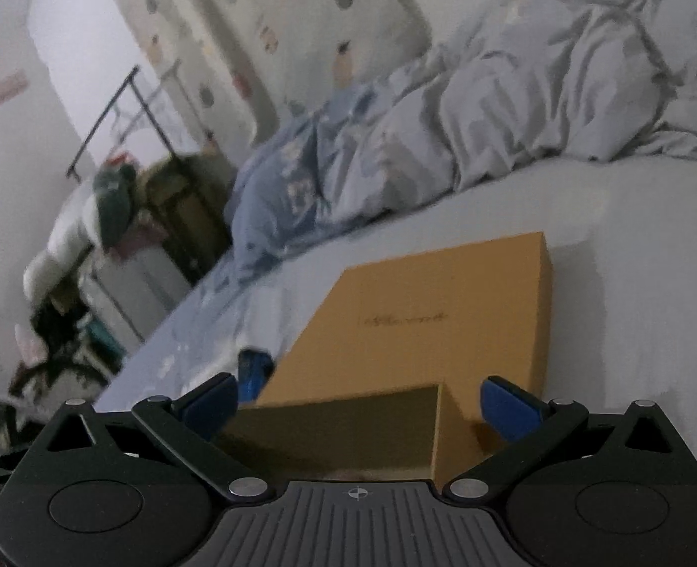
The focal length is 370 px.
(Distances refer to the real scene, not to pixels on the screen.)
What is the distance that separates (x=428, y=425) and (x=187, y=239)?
150.9cm

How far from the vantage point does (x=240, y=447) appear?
1.111 ft

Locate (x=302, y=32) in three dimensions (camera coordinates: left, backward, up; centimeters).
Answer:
(16.6, -109.7, 86.5)

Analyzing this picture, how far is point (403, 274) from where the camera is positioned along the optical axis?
46.4cm

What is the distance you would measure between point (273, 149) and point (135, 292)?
0.728m

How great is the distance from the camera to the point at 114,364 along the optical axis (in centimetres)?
157.8

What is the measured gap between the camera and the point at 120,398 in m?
0.761

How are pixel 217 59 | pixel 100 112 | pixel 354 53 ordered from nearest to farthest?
pixel 354 53 < pixel 217 59 < pixel 100 112

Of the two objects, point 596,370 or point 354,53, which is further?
point 354,53

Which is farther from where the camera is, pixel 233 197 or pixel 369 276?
pixel 233 197

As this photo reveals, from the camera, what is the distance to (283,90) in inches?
50.13

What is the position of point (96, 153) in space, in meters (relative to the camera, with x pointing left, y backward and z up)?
(1.569, -1.866, 0.800)

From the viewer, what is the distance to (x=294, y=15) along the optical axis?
3.488 ft

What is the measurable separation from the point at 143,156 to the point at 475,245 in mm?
1857

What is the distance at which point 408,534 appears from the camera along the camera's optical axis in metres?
0.045

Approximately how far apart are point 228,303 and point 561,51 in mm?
915

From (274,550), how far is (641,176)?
0.625 metres

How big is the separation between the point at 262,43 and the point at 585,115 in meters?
1.145

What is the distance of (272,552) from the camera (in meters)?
0.042

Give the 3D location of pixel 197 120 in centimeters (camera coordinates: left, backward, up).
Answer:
(67.2, -147.3, 72.0)

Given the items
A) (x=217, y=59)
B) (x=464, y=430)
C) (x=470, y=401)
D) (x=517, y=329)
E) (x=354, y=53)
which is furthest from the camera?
(x=217, y=59)

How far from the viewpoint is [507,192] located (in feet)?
1.983

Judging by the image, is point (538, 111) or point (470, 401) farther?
point (538, 111)
